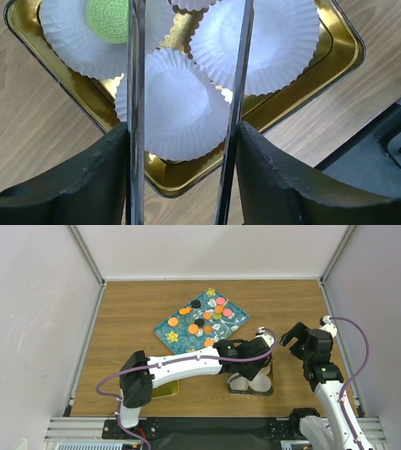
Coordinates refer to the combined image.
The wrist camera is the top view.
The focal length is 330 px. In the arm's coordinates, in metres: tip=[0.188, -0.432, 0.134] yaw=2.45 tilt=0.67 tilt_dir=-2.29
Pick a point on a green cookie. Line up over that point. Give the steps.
Green cookie: at (109, 13)
Going straight down, the gripper lands at: (181, 86)
Gap right in the image ≈ -0.051 m
Gap up in the image ≈ 0.054 m
Image right, in the arm's axes = (cos(yaw), sin(yaw)) = (cos(2.45), sin(2.45)) = (-0.770, 0.638)
Image up, in the arm's axes = (-sin(yaw), cos(yaw)) = (-0.638, -0.770)
Move = gap right × image right + gap up × image up = -0.051 × (-0.770, 0.638) + 0.054 × (-0.638, -0.770) = (0.005, -0.074) m
Target = tip + move = (0.188, -0.432) + (0.005, -0.074) = (0.193, -0.506) m
Distance to move = √(0.005² + (-0.074)²) = 0.074 m
Already lined up (within 0.02 m)? 0.074 ≥ 0.02, so no
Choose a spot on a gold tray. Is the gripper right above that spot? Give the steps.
Gold tray: at (327, 46)
Going straight down, the gripper lands at: (181, 86)
Gap right in the image ≈ 0.110 m
Gap up in the image ≈ 0.029 m
Image right, in the arm's axes = (cos(yaw), sin(yaw)) = (cos(2.45), sin(2.45)) = (-0.770, 0.638)
Image up, in the arm's axes = (-sin(yaw), cos(yaw)) = (-0.638, -0.770)
Move = gap right × image right + gap up × image up = 0.110 × (-0.770, 0.638) + 0.029 × (-0.638, -0.770) = (-0.103, 0.048) m
Target = tip + move = (0.188, -0.432) + (-0.103, 0.048) = (0.085, -0.384) m
Distance to move = √((-0.103)² + 0.048²) = 0.114 m
Lined up (within 0.02 m)? 0.114 ≥ 0.02, so no
